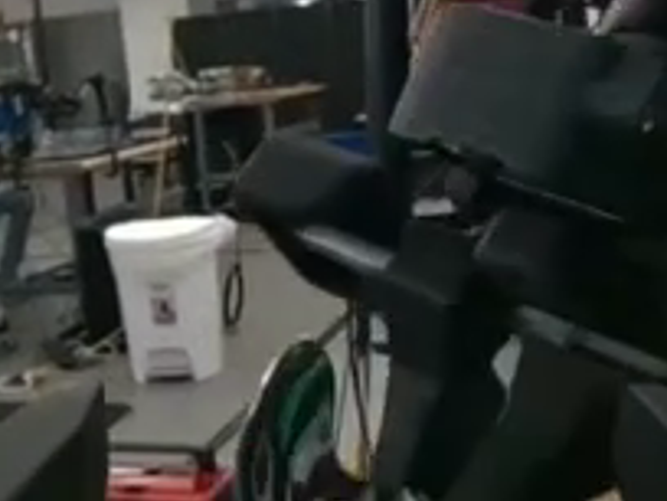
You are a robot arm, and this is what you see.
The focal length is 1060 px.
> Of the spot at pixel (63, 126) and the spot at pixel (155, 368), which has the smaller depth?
the spot at pixel (155, 368)
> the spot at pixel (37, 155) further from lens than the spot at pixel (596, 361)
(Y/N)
Y
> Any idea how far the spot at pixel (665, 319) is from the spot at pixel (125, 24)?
5.7 m
